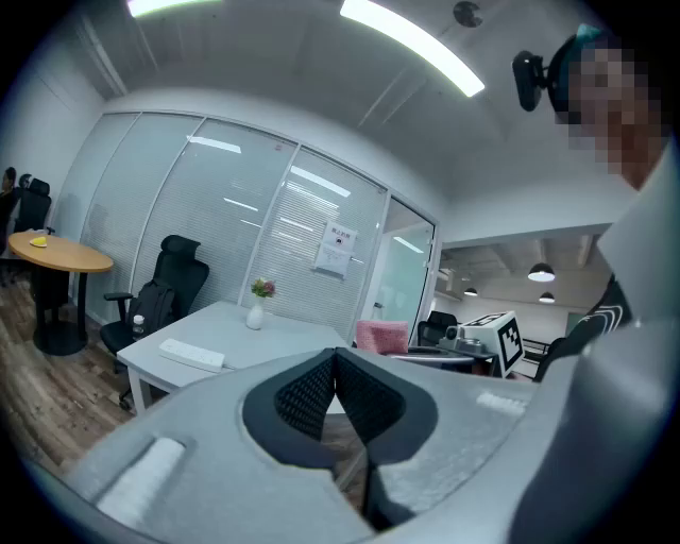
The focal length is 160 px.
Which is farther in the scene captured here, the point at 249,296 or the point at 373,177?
the point at 373,177

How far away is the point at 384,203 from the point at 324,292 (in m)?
1.304

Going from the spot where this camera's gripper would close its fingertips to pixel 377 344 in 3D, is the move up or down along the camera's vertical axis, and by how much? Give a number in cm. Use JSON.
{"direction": "down", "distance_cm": 3.2}

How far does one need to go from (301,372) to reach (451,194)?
3460mm

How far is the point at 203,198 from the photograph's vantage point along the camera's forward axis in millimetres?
1135

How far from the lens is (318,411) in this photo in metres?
0.077

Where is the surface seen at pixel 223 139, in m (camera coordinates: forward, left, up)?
(1.172, 1.175, 1.334)

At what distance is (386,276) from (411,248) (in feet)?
2.052

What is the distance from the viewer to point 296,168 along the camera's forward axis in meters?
1.469

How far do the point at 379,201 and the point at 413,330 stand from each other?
178.9cm

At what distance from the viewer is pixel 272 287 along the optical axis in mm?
937

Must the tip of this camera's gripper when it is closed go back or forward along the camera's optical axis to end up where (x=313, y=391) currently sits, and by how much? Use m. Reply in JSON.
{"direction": "back", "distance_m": 0.034}

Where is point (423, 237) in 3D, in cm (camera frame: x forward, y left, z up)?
(221.9, -128.7, 47.1)

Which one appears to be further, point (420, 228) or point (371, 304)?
point (420, 228)

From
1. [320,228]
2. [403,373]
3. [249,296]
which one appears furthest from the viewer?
[320,228]

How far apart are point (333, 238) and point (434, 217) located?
5.792 feet

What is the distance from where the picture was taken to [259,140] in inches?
51.61

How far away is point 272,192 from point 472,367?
5.504 ft

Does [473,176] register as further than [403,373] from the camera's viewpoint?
Yes

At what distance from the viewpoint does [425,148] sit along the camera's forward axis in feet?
7.086

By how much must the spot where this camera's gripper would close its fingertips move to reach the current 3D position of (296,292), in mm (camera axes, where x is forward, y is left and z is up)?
(1338, 385, -169)

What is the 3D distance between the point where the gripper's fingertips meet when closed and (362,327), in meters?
0.066

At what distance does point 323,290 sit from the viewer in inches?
60.90

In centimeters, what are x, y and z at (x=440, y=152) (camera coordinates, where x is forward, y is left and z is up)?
(221.2, -184.3, 209.2)

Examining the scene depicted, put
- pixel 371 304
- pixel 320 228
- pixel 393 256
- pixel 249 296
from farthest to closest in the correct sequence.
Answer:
pixel 393 256
pixel 371 304
pixel 320 228
pixel 249 296

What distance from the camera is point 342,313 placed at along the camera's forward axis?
161.3 cm

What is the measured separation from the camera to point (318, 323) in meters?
1.506
